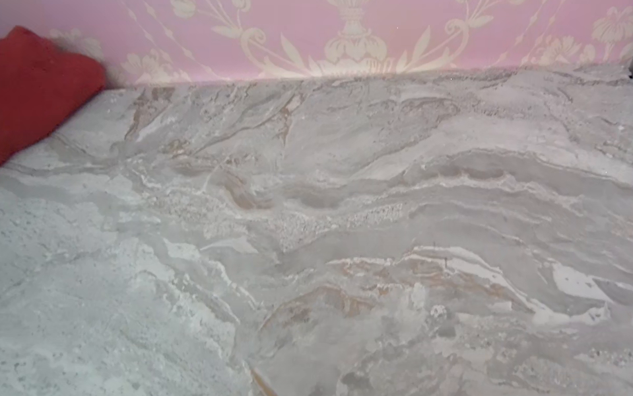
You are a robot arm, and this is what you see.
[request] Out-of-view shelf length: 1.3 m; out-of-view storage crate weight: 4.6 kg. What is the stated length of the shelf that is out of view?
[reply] 1.3 m
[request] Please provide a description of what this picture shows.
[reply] The picture shows a mostly empty grey marble-patterned surface, with a red, cloth-like item at the left and a pink backdrop with cream floral designs behind it.
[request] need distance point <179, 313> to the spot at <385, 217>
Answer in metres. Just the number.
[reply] 0.141
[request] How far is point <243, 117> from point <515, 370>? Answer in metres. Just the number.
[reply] 0.301
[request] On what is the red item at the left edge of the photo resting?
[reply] On the grey marble-patterned surface.
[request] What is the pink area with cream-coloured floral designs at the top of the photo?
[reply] It appears to be a wall covering or wallpaper with an ornate floral pattern.
